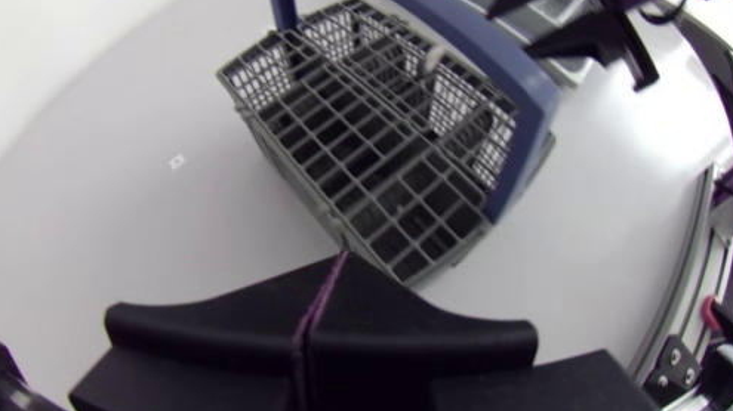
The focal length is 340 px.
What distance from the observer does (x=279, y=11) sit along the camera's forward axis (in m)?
0.224

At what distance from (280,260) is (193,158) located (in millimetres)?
163

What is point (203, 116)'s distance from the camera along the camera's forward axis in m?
0.366

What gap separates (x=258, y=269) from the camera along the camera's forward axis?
293mm

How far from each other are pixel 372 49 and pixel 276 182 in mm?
164

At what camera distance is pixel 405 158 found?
20.6cm

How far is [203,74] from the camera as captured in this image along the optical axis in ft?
1.301

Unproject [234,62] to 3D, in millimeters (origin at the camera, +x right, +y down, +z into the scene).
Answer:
(-104, -111, 232)

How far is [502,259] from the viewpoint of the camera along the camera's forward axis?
288 millimetres

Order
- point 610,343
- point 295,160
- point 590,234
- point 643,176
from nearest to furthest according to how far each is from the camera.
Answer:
point 295,160 → point 610,343 → point 590,234 → point 643,176

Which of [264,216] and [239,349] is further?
[264,216]

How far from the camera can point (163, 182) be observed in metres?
0.332

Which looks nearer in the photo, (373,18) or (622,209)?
(373,18)

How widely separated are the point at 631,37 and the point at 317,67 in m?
0.231

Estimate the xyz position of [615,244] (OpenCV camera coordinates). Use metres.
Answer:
(0.264, 0.049, 0.284)

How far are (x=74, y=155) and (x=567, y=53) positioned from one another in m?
0.602

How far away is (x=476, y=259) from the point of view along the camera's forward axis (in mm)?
290

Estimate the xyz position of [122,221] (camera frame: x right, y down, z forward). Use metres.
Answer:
(-0.282, 0.025, 0.315)

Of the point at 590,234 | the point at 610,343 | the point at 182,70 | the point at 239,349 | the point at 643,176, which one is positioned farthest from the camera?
the point at 182,70

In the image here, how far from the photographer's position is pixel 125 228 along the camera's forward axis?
0.311 meters

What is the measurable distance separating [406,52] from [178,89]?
0.331 m

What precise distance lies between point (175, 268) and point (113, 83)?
1.191 ft
